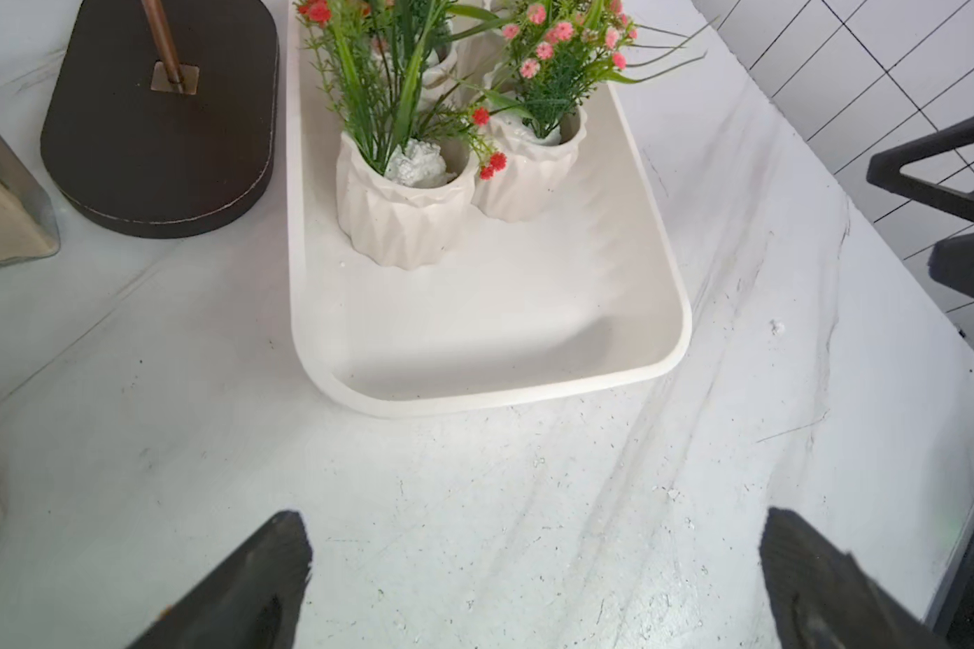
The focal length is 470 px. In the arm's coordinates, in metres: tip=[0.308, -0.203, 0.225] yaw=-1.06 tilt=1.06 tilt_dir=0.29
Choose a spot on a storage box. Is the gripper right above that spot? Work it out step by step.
Storage box: at (485, 315)
Where the gripper would land: (385, 556)
Error right in the image ≈ 0.050 m
Error up in the image ≈ 0.143 m
Image right, in the arm's axes = (cos(yaw), sin(yaw)) = (cos(-1.06), sin(-1.06)) = (0.489, -0.872)
Image up, in the arm's axes = (-sin(yaw), cos(yaw)) = (0.872, 0.489)
Move = error right * image right + error up * image up = 0.050 * (0.489, -0.872) + 0.143 * (0.872, 0.489) = (0.149, 0.026) m
Goal = tip + move = (0.308, -0.203) + (0.149, 0.026) = (0.457, -0.177) m
Distance to move = sqrt(0.149^2 + 0.026^2) = 0.151 m
Lined up (within 0.02 m)? 0.151 >= 0.02, so no
